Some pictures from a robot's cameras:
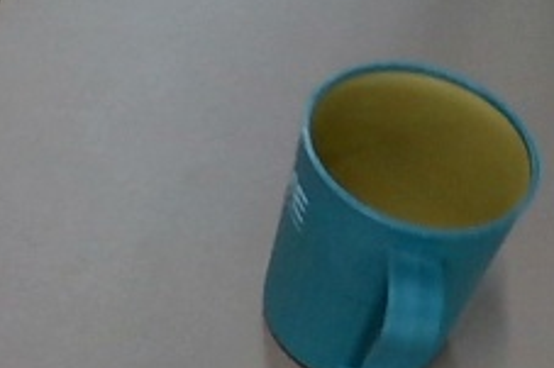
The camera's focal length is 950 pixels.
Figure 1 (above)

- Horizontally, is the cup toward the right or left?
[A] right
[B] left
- [A]
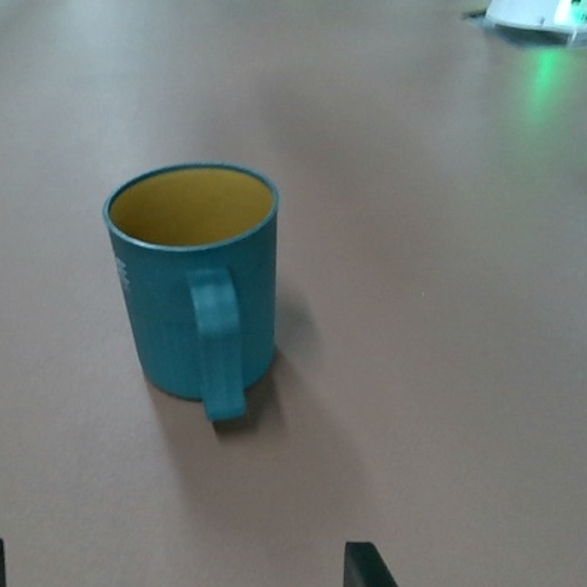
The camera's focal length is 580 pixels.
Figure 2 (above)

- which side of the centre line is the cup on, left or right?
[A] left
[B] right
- [A]
